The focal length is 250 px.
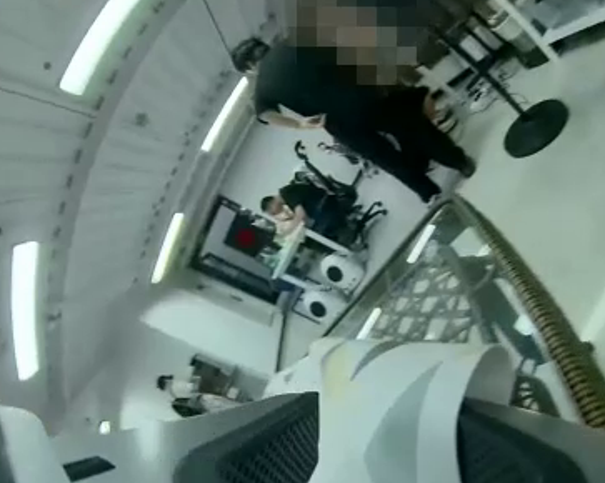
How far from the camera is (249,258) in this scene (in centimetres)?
658.3

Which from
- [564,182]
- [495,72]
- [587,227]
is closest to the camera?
[587,227]

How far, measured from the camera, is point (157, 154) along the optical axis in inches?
128.38

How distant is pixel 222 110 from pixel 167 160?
1024 millimetres

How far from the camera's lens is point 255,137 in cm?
523.5

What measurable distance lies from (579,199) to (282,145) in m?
5.181

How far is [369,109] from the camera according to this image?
1.374m

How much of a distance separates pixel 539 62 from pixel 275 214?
8.838ft

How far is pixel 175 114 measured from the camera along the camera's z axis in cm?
315.8

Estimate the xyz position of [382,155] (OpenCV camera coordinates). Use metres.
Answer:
(0.484, -0.560, 1.524)

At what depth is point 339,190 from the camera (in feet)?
8.485

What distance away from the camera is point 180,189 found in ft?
13.120

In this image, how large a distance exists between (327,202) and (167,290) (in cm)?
365.7

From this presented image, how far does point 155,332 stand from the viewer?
355.7 cm

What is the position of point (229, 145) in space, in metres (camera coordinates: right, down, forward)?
(-1.507, -1.906, 5.123)

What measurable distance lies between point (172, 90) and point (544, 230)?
3.703m

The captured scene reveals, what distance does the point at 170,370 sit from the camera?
142.71 inches

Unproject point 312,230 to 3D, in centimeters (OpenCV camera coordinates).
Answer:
(10.0, -11.3, 264.7)

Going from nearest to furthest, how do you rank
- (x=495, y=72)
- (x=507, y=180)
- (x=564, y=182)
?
(x=564, y=182), (x=507, y=180), (x=495, y=72)

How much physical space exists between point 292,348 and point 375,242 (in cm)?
224.0

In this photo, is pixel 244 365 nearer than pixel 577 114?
No

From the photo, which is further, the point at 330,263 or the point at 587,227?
the point at 330,263

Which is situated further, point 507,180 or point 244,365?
point 244,365
